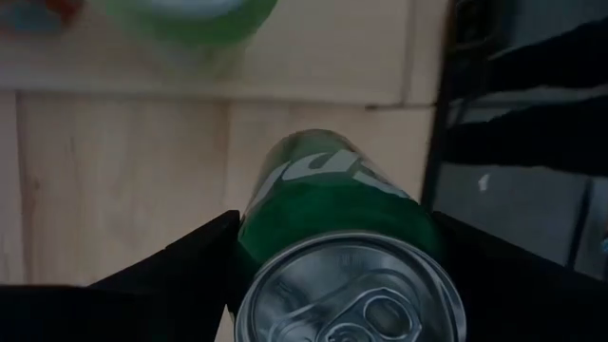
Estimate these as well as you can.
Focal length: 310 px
[request] depth from camera for the green canned beverage @ (340, 247)
Report lengths in cm. Round it.
[reply] 7 cm
